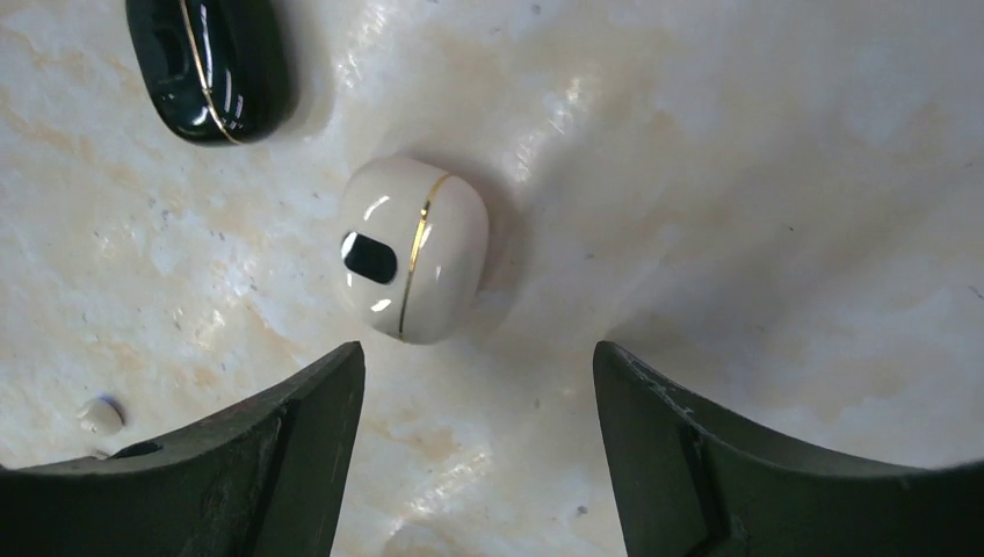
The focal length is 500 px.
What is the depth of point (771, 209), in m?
0.124
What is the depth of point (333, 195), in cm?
16.6
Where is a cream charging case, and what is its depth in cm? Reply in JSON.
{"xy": [411, 237], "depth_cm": 13.4}
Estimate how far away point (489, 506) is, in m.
0.189
